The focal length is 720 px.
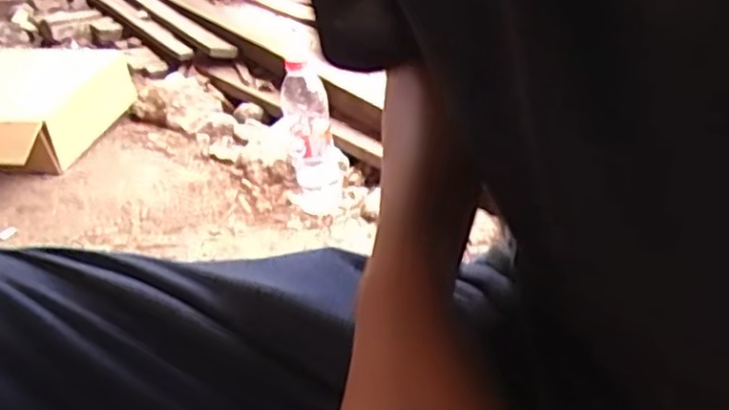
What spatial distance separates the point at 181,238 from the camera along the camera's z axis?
3.357 ft

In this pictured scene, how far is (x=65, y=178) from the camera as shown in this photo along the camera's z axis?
117.6 centimetres

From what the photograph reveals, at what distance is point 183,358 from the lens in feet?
1.24

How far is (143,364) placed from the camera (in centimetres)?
37.1

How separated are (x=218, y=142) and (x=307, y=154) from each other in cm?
31.5

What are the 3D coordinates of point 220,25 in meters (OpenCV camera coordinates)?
(-0.361, -0.450, 1.810)

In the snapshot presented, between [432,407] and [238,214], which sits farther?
[238,214]

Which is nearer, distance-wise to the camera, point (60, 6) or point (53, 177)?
point (53, 177)

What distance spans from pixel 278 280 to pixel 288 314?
0.066 feet

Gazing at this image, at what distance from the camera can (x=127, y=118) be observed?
1356 millimetres

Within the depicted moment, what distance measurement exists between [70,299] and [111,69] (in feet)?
3.44

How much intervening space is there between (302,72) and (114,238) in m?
0.36

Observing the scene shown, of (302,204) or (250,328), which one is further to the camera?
(302,204)

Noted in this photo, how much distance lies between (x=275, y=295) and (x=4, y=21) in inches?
71.95

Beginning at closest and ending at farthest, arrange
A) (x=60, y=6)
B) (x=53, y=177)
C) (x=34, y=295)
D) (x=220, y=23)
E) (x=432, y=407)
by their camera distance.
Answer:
(x=432, y=407) < (x=34, y=295) < (x=53, y=177) < (x=220, y=23) < (x=60, y=6)

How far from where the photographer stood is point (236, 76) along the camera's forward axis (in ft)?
4.71

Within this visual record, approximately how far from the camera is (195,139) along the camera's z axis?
127.2cm

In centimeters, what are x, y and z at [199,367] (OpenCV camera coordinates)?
(-8.7, 8.6, 38.0)

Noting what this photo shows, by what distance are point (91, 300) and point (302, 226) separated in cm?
65.7

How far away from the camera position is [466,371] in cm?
24.8

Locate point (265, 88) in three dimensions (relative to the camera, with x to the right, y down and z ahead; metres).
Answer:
(-0.191, -0.225, 1.393)

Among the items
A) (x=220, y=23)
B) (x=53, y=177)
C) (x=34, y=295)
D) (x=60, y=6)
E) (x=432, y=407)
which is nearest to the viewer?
(x=432, y=407)

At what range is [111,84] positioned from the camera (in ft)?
4.34
